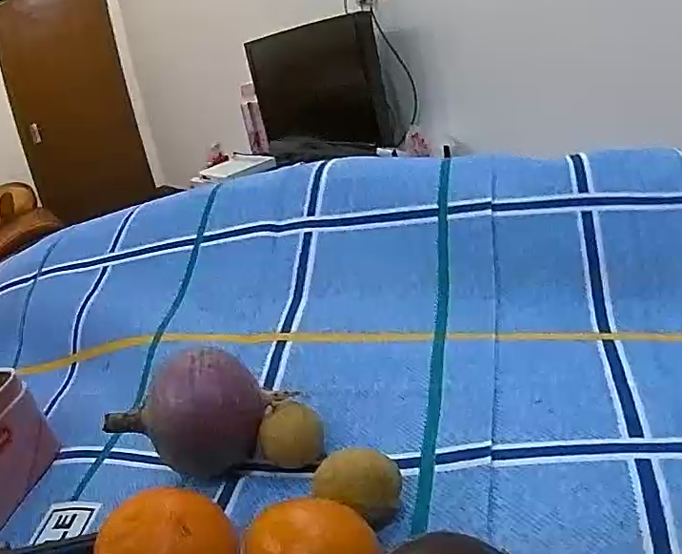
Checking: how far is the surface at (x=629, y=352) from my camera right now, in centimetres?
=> About 22.5 centimetres
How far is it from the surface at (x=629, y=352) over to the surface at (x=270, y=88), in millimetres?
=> About 2136 millimetres
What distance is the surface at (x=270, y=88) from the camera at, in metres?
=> About 2.177 metres
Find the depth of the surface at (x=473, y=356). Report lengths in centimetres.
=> About 24.7 centimetres
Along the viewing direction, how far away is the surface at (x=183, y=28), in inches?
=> About 119.0 inches
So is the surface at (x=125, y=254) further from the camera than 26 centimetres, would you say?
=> Yes
